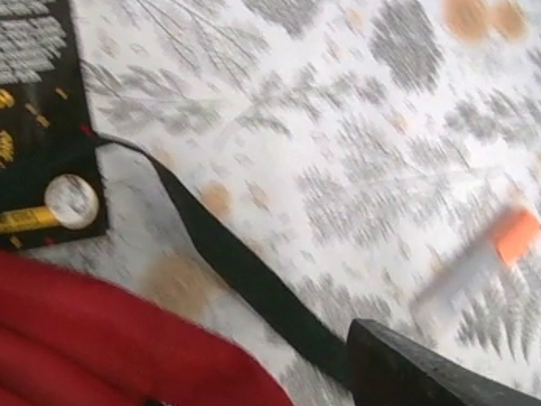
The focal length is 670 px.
Query: From this vantage point, how far off is the spot at pixel (436, 234)? Report lengths in cm. Leave out the unit.
Result: 46.1
Query: The spot at pixel (41, 349) — depth? Report lengths in cm. Leave out the unit.
Result: 27.8
Query: What's the range from the camera to the spot at pixel (314, 204)? Report lengths in cm. Leave out the unit.
Result: 41.4
